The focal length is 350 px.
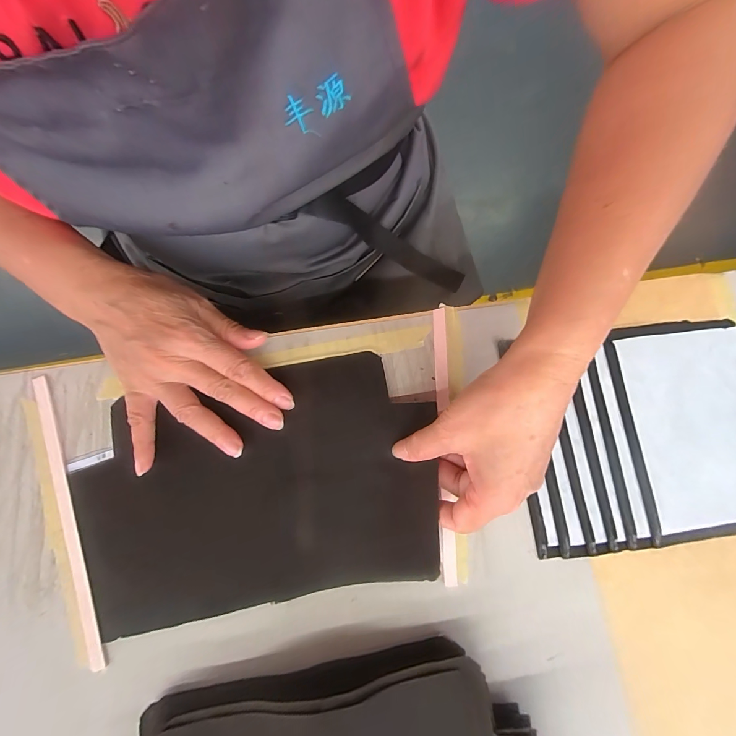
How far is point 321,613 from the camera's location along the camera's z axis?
0.261 m

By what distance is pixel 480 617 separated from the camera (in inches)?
10.36

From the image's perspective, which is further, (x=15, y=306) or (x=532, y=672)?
(x=15, y=306)

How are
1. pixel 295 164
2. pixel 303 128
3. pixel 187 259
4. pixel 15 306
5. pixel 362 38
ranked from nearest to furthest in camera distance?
pixel 362 38, pixel 303 128, pixel 295 164, pixel 187 259, pixel 15 306

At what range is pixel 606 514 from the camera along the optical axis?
275 mm

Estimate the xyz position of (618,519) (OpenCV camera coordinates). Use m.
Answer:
(0.194, 0.117, 0.274)

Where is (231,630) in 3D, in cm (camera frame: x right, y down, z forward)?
(-9.9, 19.1, 25.6)

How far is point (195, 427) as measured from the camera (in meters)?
0.264

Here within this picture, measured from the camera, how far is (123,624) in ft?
0.840

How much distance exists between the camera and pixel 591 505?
0.277m

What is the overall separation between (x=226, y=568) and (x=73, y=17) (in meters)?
0.319

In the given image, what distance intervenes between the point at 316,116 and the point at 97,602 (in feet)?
1.170

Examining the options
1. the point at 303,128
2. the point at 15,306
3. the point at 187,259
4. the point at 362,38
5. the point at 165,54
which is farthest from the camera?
the point at 15,306

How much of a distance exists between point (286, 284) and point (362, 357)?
130 mm

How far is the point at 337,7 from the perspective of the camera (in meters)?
0.157

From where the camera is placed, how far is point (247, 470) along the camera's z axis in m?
0.272

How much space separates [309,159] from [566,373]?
199 millimetres

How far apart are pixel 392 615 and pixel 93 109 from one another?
35.8 cm

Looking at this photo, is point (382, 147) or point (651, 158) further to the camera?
point (382, 147)

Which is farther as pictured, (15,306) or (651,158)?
(15,306)

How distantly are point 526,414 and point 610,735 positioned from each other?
256mm

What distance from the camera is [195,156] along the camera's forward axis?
0.207 meters

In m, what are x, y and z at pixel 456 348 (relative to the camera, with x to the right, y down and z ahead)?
(0.075, -0.017, 0.299)
